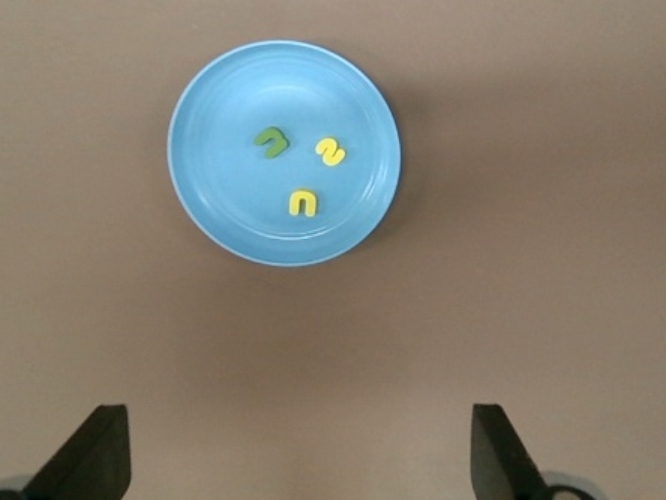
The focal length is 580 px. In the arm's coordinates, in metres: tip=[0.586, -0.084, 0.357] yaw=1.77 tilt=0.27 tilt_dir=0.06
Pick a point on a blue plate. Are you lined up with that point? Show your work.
Blue plate: pixel (290, 86)
Where the gripper would land: (341, 124)
Error right in the picture ≈ -0.042 m
Error up in the picture ≈ 0.032 m
Picture right, in the arm's axes = (cos(yaw), sin(yaw)) = (cos(1.77), sin(1.77)) = (-0.198, 0.980)
Picture up, in the arm's axes = (-sin(yaw), cos(yaw)) = (-0.980, -0.198)
Move = error right · picture right + error up · picture up = -0.042 · (-0.198, 0.980) + 0.032 · (-0.980, -0.198) = (-0.023, -0.047) m
Target = tip + move = (0.586, -0.084) + (-0.023, -0.047) = (0.563, -0.131) m
Distance to move = √((-0.023)² + (-0.047)²) = 0.052 m
Lined up (within 0.02 m)? 0.052 ≥ 0.02, so no
